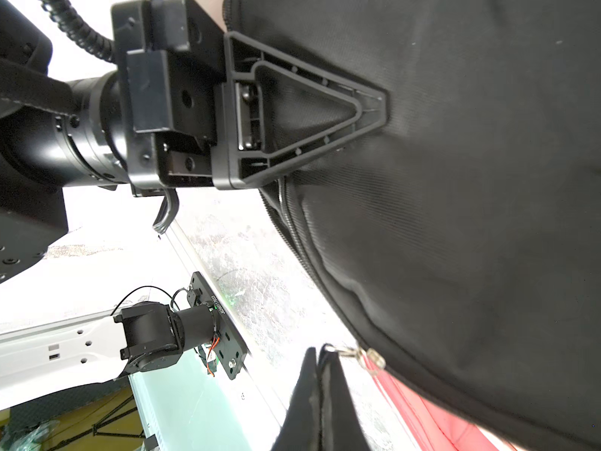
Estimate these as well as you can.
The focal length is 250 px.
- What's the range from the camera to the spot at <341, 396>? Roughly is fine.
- 0.07 m
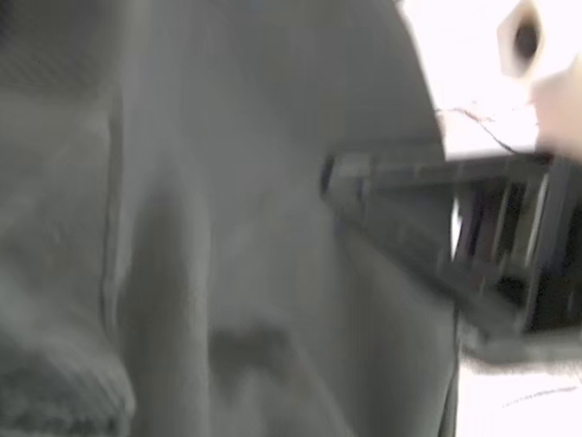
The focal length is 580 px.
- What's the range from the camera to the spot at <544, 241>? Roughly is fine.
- 0.20 m
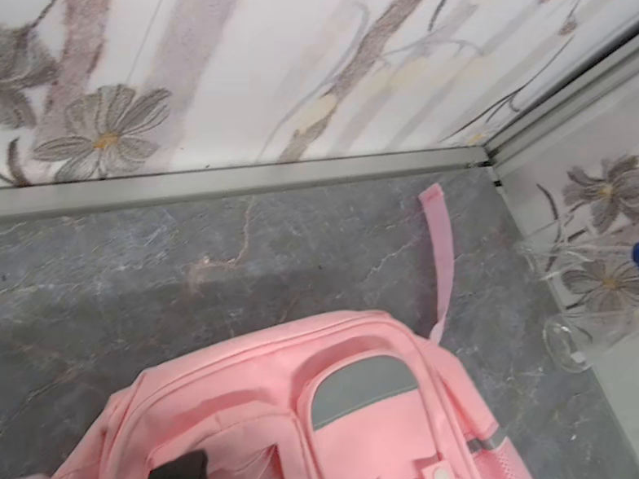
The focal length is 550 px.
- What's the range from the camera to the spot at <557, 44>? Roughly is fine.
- 0.64 m
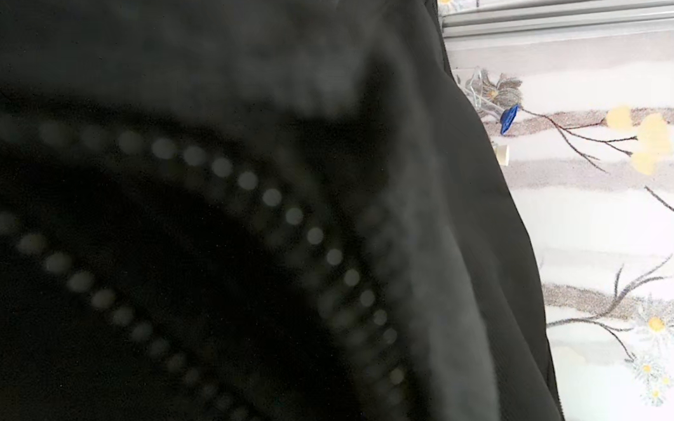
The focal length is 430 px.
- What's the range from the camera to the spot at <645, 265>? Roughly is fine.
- 0.54 m
